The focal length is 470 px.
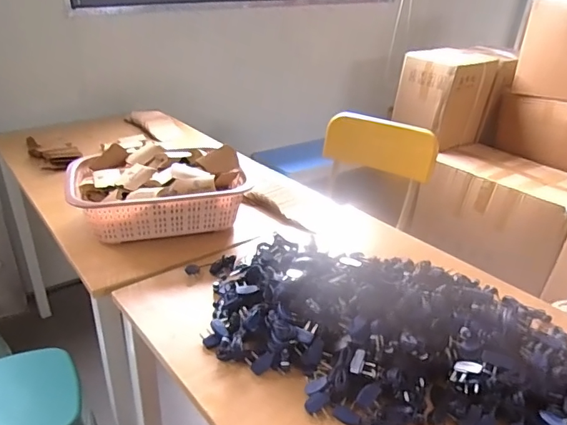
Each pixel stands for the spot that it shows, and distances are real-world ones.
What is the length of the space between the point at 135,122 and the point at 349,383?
140.0cm

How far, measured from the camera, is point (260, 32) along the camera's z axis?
2.569 meters

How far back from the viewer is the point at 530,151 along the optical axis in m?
2.345

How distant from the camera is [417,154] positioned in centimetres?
160.6

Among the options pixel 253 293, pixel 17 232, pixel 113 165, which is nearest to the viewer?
pixel 253 293

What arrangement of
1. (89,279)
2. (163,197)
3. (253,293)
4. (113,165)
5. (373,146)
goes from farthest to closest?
(373,146) > (113,165) > (163,197) > (89,279) > (253,293)

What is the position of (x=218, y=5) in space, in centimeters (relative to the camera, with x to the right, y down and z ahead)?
(-33.6, -101.5, 236.7)

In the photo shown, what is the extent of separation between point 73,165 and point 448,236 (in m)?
1.753

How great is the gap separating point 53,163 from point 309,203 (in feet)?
2.679

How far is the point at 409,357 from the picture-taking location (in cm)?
64.3

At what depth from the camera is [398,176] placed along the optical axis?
167.6cm

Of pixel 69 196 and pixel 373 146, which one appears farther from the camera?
pixel 373 146

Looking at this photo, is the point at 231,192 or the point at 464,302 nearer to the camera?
the point at 464,302

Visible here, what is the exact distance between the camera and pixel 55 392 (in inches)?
38.43

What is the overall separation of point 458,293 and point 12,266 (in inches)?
78.98

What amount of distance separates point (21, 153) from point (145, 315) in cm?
104.3

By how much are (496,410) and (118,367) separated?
0.699 meters

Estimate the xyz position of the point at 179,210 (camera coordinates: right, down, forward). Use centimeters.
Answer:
(-21.6, -0.4, 94.1)

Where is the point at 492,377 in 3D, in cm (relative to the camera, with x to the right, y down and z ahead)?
(25.5, 20.6, 59.7)

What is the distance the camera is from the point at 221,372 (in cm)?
65.8

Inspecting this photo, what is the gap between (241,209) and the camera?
109.9 centimetres

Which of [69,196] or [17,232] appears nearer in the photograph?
[69,196]

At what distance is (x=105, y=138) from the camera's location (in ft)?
5.330
